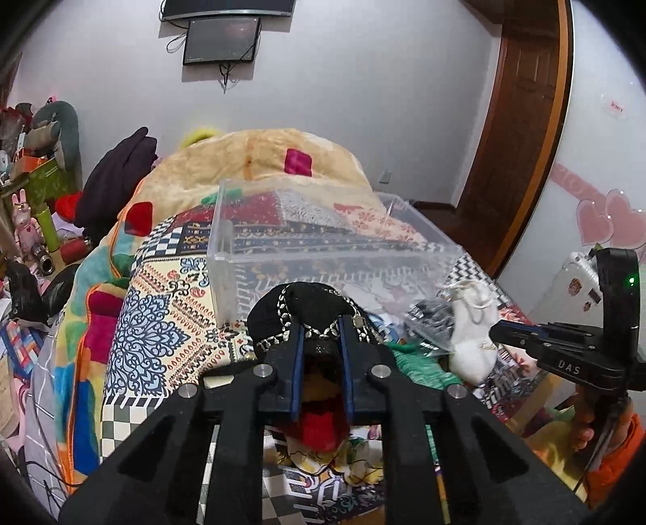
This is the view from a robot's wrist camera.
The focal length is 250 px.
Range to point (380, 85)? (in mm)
Around 1314 mm
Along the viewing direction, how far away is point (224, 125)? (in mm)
Around 1224 mm
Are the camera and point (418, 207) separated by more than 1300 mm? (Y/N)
Y
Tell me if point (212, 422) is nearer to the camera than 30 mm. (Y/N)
N
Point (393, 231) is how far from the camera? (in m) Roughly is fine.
Around 0.37 m
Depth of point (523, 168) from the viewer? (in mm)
Around 1323 mm
